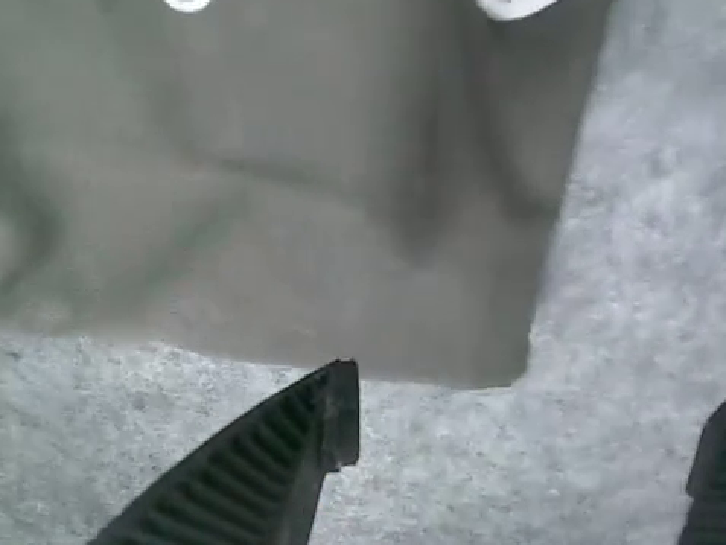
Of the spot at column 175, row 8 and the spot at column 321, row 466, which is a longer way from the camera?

Ranking the spot at column 175, row 8 and the spot at column 321, row 466 by depth, the farther comes out as the spot at column 175, row 8.

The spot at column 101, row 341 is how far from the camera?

In camera coordinates, the spot at column 101, row 341 has a depth of 0.195 meters.

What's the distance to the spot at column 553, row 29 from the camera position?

The photo places the spot at column 553, row 29 at a depth of 0.148 meters.

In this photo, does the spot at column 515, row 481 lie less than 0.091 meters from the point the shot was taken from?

No

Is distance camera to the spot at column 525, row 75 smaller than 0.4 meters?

Yes

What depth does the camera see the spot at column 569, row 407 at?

The camera is separated from the spot at column 569, row 407 by 0.199 meters.

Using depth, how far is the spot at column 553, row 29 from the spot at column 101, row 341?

A string stretched from the spot at column 553, row 29 to the spot at column 101, row 341 would measure 0.143 meters.

